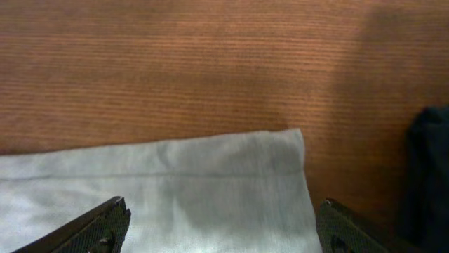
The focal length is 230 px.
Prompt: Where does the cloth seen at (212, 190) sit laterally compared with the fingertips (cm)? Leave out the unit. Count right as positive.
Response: -0.5

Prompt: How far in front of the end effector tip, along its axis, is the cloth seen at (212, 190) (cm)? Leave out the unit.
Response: 2.1

